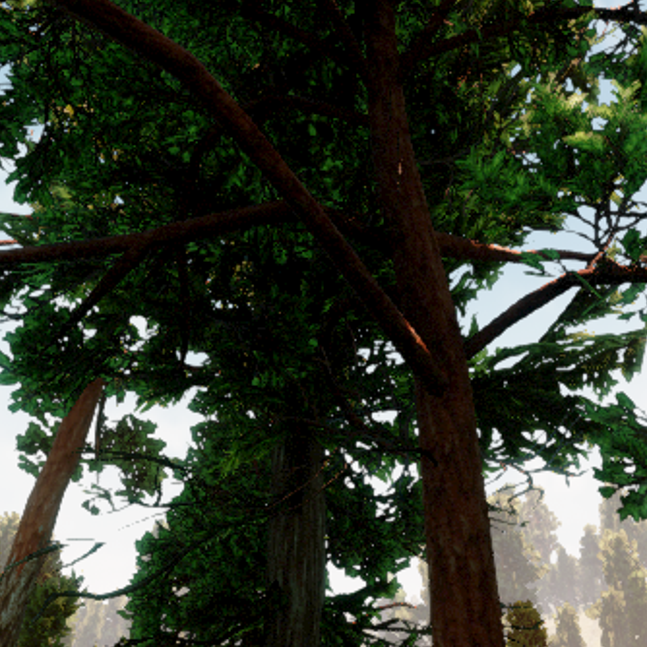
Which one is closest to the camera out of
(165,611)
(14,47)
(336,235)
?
(336,235)

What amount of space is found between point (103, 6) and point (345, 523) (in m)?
18.9

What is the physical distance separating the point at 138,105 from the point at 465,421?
426cm

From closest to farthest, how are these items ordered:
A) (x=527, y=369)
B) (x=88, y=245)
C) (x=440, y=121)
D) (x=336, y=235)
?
(x=336, y=235), (x=88, y=245), (x=440, y=121), (x=527, y=369)

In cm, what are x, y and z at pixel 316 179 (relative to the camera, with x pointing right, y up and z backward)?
(-1, 129, -622)

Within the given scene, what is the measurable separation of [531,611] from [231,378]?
4155cm

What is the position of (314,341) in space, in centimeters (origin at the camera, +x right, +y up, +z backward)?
(-7, -30, -822)

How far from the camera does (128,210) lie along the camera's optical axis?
7.71m

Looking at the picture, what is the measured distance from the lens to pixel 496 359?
14.5m

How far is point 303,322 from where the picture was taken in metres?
7.16

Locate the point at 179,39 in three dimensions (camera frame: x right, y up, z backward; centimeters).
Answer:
(-121, 243, -625)

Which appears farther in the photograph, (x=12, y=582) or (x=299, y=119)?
(x=12, y=582)

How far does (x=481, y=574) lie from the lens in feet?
11.6

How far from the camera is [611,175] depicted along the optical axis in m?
3.08

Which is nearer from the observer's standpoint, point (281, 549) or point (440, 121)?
point (440, 121)

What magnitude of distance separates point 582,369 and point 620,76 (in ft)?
41.8

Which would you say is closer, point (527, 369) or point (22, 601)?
point (527, 369)

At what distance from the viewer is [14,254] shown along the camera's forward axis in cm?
432

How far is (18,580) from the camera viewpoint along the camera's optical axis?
75.4ft

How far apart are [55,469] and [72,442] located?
57.0 inches

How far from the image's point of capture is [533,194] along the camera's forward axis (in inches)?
129

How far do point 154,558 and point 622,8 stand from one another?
1778 centimetres

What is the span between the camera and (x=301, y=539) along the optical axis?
13655 millimetres
